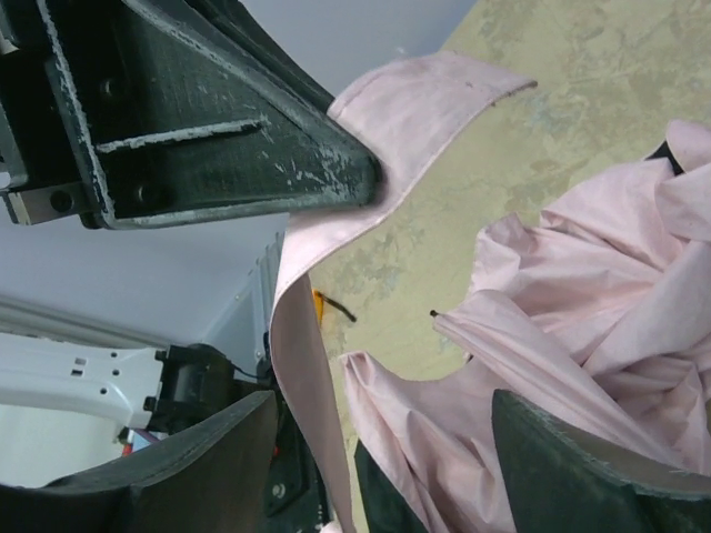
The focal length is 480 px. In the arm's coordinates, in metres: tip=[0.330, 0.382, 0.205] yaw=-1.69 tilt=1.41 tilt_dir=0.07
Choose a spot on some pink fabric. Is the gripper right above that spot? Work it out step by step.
Pink fabric: pixel (610, 322)
Where the gripper would land: (648, 474)
Offset right in the image ≈ 0.018 m (as if seen from straight overhead; perspective puts the point's pixel left of the landing spot)
Offset up in the image ≈ 0.069 m
Image right, in the arm's axes = (cos(yaw), sin(yaw)) = (cos(-1.69), sin(-1.69)) = (-0.119, -0.993)
Image up, in the arm's axes = (-sin(yaw), cos(yaw)) = (0.993, -0.119)
Move = offset right × image right + offset up × image up = 0.018 × (-0.119, -0.993) + 0.069 × (0.993, -0.119) = (0.066, -0.026) m
New position = tip + move = (0.330, 0.382) + (0.066, -0.026) = (0.396, 0.356) m
Length of the move = √(0.066² + (-0.026)²) = 0.071 m
Lined up (within 0.02 m)? 0.071 ≥ 0.02, so no
